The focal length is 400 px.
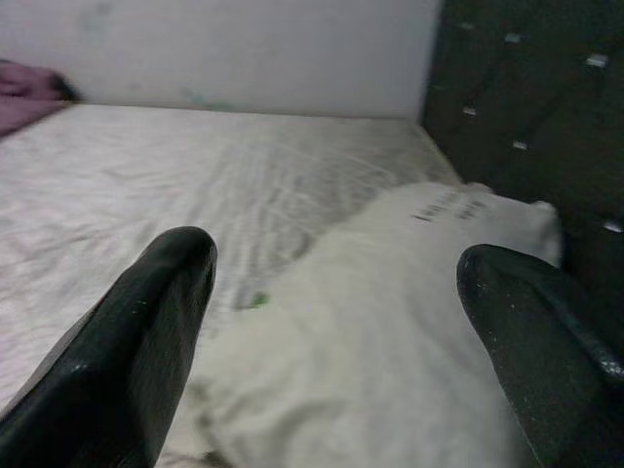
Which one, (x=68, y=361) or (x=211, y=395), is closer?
(x=68, y=361)

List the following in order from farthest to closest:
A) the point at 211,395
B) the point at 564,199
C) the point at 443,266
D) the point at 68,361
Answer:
the point at 564,199, the point at 443,266, the point at 211,395, the point at 68,361

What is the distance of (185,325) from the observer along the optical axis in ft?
0.279

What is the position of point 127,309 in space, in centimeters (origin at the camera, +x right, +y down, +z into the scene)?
(-3.1, 1.3, 6.6)

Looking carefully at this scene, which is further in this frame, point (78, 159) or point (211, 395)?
point (78, 159)

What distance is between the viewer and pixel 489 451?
0.302 m

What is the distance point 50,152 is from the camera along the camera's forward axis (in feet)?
3.452

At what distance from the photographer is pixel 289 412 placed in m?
0.344

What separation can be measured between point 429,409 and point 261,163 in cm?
83.6

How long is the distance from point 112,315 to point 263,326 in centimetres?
36.4

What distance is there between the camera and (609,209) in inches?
20.86

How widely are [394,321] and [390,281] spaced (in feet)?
0.185

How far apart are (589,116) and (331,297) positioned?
1.582ft

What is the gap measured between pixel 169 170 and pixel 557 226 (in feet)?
2.790

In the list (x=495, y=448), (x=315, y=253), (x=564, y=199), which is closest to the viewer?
(x=495, y=448)

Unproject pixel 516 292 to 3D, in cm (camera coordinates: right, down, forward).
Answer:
(4.1, 1.2, 7.8)

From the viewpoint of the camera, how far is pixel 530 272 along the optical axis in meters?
0.078

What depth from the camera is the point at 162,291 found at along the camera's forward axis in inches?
2.81

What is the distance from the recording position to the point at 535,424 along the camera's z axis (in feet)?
0.241

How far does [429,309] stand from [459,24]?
96.1 cm

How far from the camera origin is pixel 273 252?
29.06 inches

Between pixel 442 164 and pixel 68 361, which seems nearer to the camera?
pixel 68 361

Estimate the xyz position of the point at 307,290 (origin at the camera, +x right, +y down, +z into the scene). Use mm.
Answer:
(-5, 65, 443)
